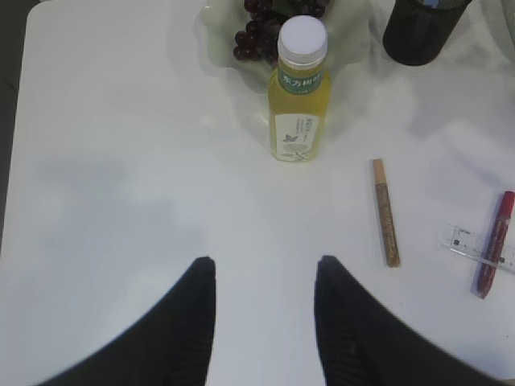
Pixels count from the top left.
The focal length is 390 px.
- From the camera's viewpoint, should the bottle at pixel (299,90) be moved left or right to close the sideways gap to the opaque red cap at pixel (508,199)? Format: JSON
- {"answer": "right"}
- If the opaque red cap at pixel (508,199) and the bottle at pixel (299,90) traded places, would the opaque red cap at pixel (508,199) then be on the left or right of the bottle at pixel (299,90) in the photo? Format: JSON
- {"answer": "left"}
